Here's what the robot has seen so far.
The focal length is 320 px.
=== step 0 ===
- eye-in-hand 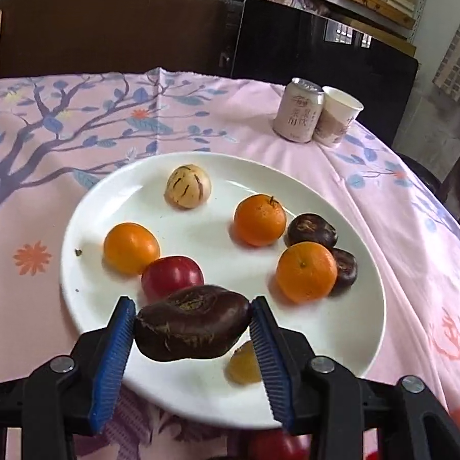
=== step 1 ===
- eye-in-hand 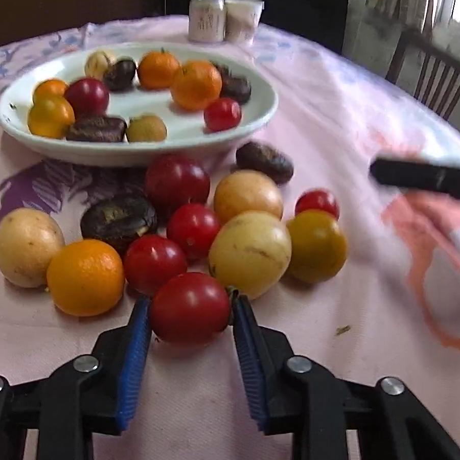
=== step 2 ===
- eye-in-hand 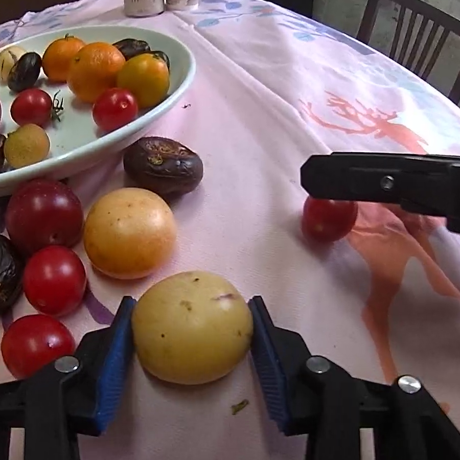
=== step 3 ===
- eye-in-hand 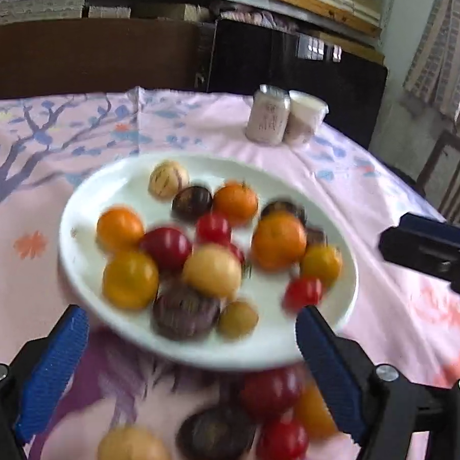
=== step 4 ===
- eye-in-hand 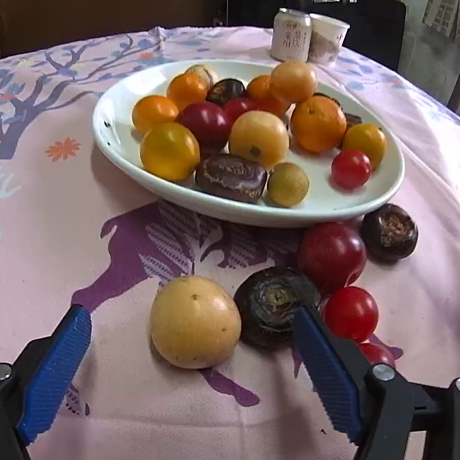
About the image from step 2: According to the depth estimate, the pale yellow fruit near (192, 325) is 9.3 cm from the camera.
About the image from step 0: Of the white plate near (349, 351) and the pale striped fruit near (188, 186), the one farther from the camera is the pale striped fruit.
